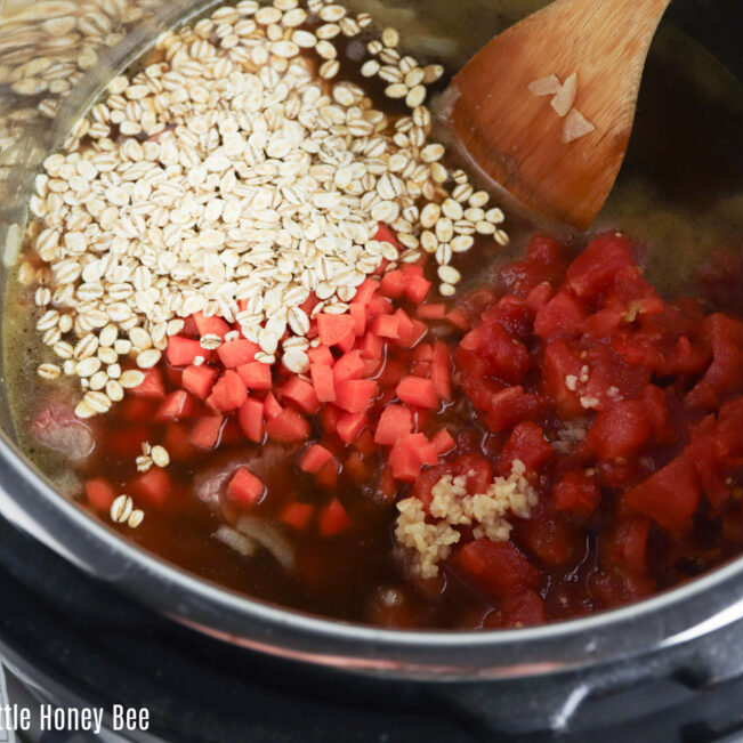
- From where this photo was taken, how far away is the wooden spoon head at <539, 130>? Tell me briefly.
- It's 420 mm away.
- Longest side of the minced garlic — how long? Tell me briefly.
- I'd guess 34 mm.
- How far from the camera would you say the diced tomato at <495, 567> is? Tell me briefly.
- Close to 359 mm.
